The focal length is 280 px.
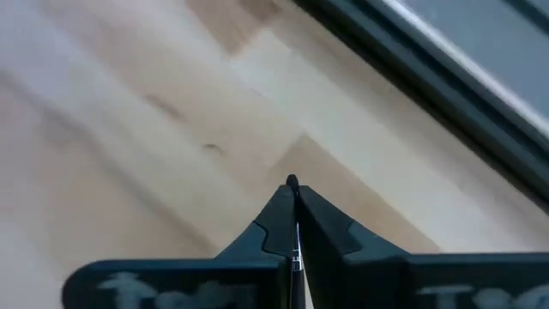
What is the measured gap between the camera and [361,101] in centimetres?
15.2

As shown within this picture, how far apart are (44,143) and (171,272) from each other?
0.149 m

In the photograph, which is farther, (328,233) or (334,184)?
(334,184)

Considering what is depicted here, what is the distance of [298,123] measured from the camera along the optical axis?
0.148 metres

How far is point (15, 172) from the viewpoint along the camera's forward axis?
0.137 meters

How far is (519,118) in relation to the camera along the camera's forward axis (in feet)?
0.449

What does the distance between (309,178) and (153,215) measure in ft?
0.263

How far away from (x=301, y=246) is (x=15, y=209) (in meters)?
0.142

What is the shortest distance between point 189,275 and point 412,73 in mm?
145

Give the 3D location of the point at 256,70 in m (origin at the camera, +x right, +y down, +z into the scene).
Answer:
(-0.009, -0.044, 0.150)

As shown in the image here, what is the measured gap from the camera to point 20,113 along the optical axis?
14.0 cm

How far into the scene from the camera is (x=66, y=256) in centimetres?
13.4

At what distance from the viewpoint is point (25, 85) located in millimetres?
142

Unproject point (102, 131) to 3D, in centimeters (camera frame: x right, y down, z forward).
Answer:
(-8.7, -1.0, 14.2)

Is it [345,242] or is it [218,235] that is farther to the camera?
[218,235]

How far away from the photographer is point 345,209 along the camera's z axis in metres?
0.144
